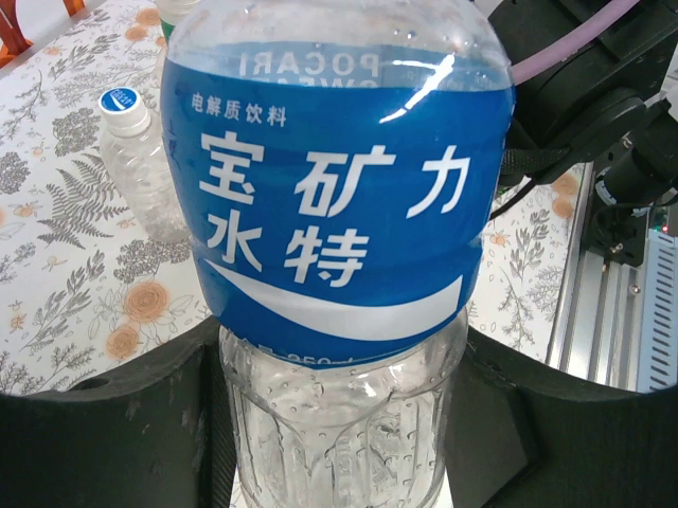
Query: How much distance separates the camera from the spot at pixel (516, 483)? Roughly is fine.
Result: 7 centimetres
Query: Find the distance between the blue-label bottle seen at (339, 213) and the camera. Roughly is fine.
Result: 6 centimetres
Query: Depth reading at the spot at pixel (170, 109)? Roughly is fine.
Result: 6 centimetres
